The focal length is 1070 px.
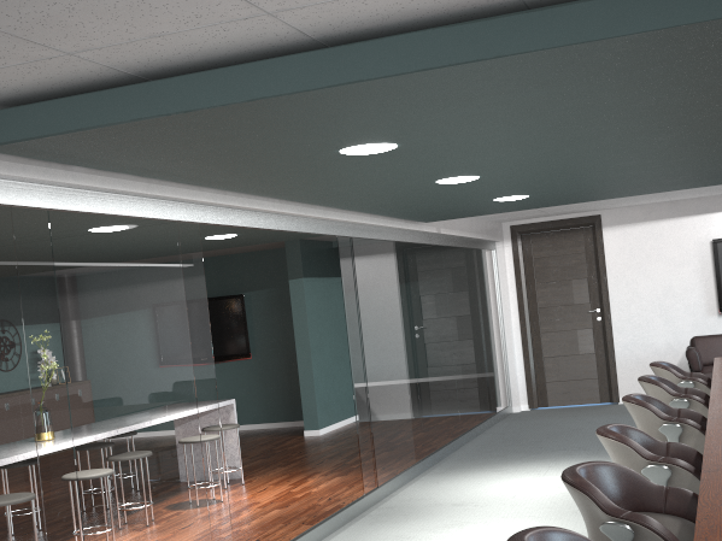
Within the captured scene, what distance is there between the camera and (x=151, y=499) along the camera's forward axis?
4649mm

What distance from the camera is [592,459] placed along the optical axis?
8308 millimetres

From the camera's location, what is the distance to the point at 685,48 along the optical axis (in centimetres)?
320

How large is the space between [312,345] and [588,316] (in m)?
3.15

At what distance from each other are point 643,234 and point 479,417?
296 cm

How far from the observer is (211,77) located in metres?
3.36

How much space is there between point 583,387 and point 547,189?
17.7ft

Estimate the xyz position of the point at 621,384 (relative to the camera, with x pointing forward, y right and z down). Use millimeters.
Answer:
(11937, 2930, 1288)

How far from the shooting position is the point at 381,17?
3.12 metres

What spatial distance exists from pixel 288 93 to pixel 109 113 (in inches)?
24.6

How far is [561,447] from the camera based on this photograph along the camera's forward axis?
9112 mm

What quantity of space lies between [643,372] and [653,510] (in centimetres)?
856

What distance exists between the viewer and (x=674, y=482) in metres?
4.19

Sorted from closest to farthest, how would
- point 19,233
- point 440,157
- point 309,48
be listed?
1. point 309,48
2. point 19,233
3. point 440,157

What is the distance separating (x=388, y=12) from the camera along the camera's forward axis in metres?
3.08

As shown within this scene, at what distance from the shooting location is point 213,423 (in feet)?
17.4

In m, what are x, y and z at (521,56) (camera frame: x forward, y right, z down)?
(3.07, 0.46, -0.61)

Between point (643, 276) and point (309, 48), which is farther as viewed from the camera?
point (643, 276)

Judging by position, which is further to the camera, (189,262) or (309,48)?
(189,262)

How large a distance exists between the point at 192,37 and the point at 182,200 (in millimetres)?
2079

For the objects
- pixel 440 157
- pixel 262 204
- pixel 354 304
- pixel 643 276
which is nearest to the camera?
pixel 440 157

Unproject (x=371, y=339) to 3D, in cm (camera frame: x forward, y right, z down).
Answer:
(775, 8, 50)

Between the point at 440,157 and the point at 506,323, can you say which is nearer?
the point at 440,157
